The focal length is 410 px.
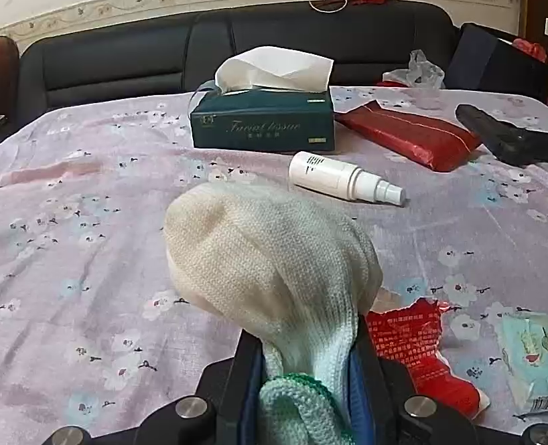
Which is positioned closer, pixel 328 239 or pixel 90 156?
pixel 328 239

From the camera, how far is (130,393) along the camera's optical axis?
18.4cm

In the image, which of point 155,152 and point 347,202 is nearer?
point 347,202

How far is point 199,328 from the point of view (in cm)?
22.1

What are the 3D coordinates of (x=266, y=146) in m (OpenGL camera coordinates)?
(-0.008, 0.076, -0.411)

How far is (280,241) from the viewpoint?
0.100m

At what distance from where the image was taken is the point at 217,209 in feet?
0.330

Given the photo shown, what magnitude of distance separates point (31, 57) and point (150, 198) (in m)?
1.648

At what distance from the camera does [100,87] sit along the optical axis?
4.793ft

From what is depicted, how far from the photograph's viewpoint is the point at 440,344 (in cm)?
19.9

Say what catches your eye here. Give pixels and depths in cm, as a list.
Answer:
- floral tablecloth (7,279): 26.4 cm
- pale knit sock (276,264): 9.9 cm

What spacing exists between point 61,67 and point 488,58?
1.602 m

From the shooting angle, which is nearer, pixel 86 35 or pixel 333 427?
pixel 333 427

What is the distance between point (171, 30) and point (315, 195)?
1.349m

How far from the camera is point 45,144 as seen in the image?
0.508m

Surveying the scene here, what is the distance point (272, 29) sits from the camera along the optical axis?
4.502ft

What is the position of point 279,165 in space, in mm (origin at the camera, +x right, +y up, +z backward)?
(4, 53, -382)

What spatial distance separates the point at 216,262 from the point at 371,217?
227mm
